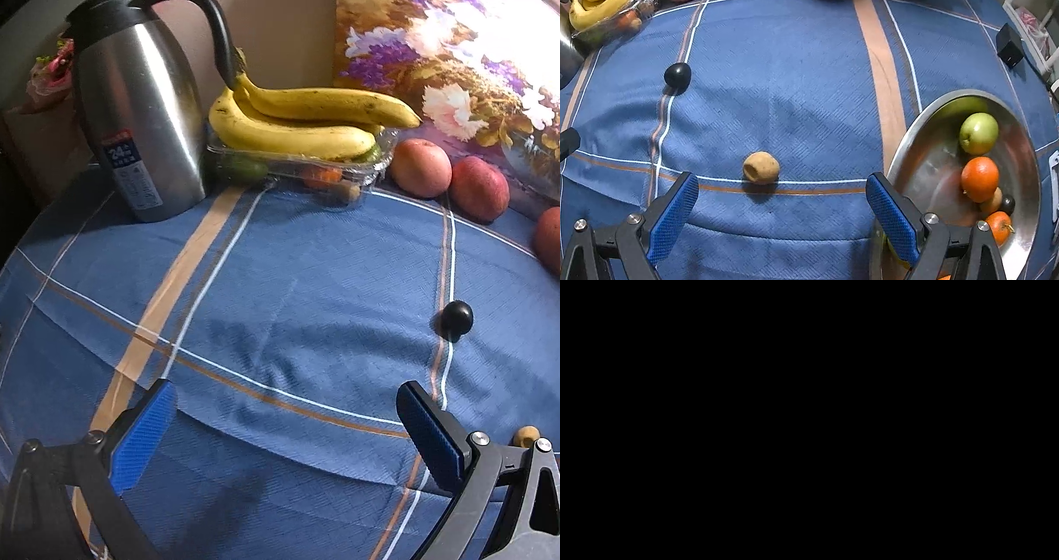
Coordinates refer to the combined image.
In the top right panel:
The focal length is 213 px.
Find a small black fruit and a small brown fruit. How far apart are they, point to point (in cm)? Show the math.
Small black fruit: pixel (677, 75), depth ≈ 18.8 cm
Small brown fruit: pixel (761, 166), depth ≈ 14.3 cm
Gap in the image plane ≈ 11.5 cm
Depth gap = 18.8 - 14.3 = 4.5 cm
Total distance = sqrt(gap in the image plane^2 + depth gap^2) = sqrt(11.5^2 + 4.5^2) = 12.3 cm
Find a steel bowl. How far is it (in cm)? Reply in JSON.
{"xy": [916, 153], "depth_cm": 14.2}
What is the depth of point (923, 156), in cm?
14.8
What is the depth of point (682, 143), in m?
0.177
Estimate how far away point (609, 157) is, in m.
0.177
